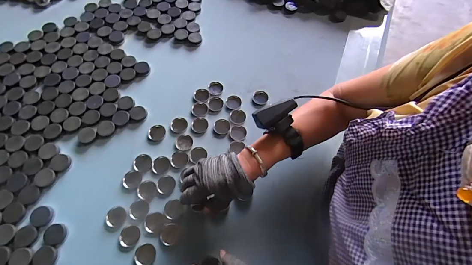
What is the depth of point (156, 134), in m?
0.503
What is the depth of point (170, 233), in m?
0.426
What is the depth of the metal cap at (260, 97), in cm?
55.4
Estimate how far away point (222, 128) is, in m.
0.513
